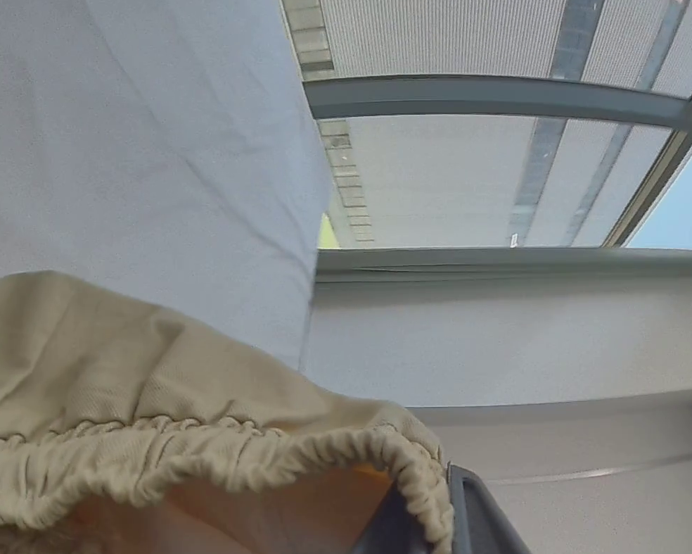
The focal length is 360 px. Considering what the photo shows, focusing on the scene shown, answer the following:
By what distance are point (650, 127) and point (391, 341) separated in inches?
64.45

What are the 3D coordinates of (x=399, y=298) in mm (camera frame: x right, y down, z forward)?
(298, 119, 2053)

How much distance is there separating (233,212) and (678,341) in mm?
2367

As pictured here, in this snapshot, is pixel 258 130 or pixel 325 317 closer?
pixel 258 130

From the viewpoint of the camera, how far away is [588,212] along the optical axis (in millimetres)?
1673

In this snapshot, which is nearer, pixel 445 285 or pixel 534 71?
pixel 534 71

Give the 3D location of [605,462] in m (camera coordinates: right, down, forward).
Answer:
(1.668, 1.261, 1.839)

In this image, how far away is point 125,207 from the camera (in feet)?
1.684

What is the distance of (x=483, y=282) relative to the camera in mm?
1978

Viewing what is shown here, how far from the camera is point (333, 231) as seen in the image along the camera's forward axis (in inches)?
80.55

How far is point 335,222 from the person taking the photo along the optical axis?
1983mm

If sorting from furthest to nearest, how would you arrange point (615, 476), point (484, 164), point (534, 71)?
point (615, 476)
point (484, 164)
point (534, 71)

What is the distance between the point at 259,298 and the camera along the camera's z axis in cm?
94.5

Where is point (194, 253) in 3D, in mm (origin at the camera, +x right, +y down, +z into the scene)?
(-288, -45, 684)

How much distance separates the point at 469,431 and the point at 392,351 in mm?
857

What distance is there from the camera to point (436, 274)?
1.973 metres

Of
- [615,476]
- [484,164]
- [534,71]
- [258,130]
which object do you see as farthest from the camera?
[615,476]

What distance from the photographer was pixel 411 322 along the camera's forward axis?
1983 millimetres

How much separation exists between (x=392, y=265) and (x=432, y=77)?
988mm

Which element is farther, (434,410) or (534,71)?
(434,410)

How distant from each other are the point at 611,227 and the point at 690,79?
38.59 inches

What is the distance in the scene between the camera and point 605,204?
160.3 centimetres

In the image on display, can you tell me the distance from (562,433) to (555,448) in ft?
0.354
